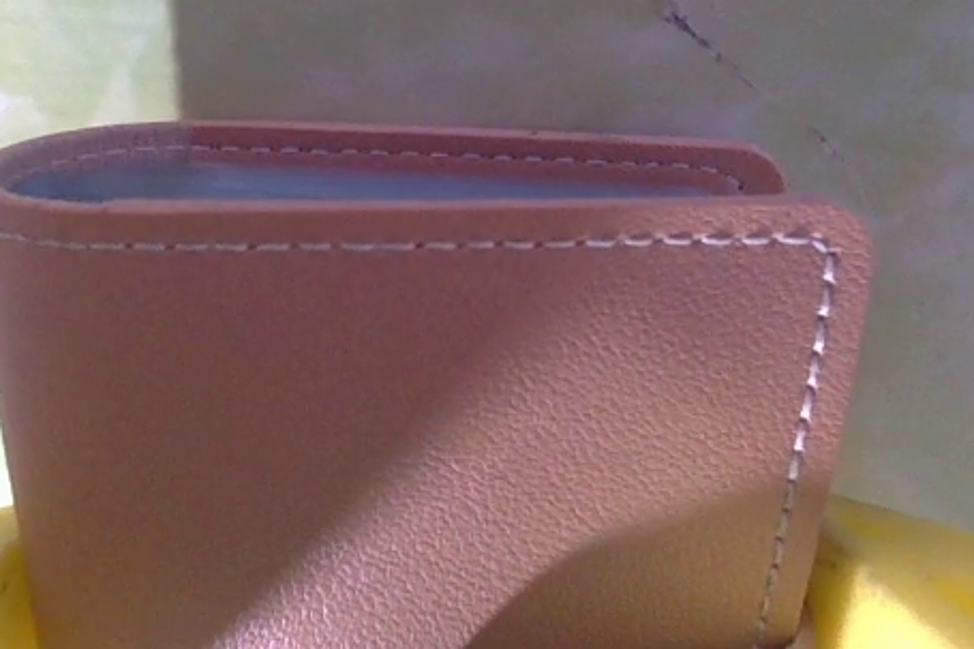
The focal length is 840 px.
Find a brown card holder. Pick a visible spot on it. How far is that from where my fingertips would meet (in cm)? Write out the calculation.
Where the fingertips would meet: at (409, 535), depth ≈ 9.3 cm
Brown card holder: at (399, 423), depth ≈ 6.3 cm
Ahead = object depth - fingertip depth = 6.3 - 9.3 = -3.0 cm
Right of the fingertips ≈ -0.1 cm
Down from the fingertips ≈ -2.0 cm
Distance = sqrt(ahead^2 + right^2 + down^2) = sqrt((-3.0)^2 + (-0.1)^2 + (-2.0)^2) = 3.6 cm
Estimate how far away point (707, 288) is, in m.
0.061
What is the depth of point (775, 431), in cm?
6.6
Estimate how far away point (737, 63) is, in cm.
8.1
